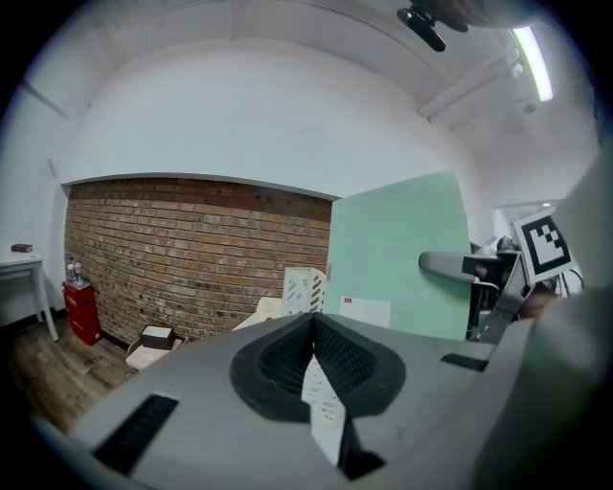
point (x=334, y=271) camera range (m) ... 0.301
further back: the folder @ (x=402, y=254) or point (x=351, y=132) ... point (x=351, y=132)
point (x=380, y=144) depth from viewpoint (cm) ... 90.6
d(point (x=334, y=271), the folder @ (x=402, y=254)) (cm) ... 14.2
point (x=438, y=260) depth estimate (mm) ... 147
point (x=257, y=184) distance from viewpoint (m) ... 0.742
